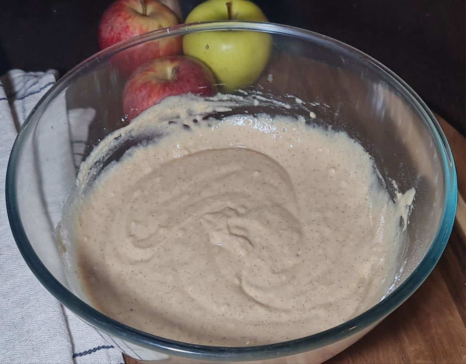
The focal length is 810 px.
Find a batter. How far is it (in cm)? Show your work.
Position in the image: (233, 226)
Edge pixels: (63, 224), (401, 232)
Size in pixels = sqrt((401 - 63)^2 + (232 - 224)^2) = 338 px
Physical size ≈ 20.9 cm
Depth = focal length * physical size / size in pixels = 810 * 20.9 / 338 = 50.1 cm
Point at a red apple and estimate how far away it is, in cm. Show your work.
Position in the image: (166, 82)
Edge pixels: (123, 95), (209, 69)
Size in pixels = sqrt((209 - 123)^2 + (95 - 69)^2) = 90 px
Physical size ≈ 6.2 cm
Depth = focal length * physical size / size in pixels = 810 * 6.2 / 90 = 55.8 cm
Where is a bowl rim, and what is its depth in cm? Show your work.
Position in the image: (256, 350)
Edge pixels: (11, 219), (452, 216)
Size in pixels = sqrt((452 - 11)^2 + (219 - 216)^2) = 441 px
Physical size ≈ 22.2 cm
Depth = focal length * physical size / size in pixels = 810 * 22.2 / 441 = 40.8 cm
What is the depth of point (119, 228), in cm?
51.1
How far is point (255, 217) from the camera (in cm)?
50.6
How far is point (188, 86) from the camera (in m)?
0.561
